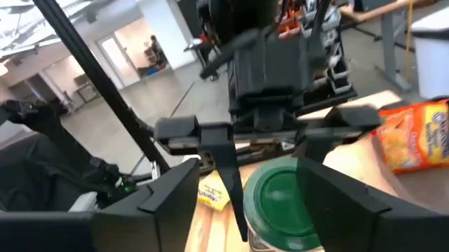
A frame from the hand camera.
how far the green-lidded jar at (278, 219) from gripper fingers
No need to be exact.
=> 1 in
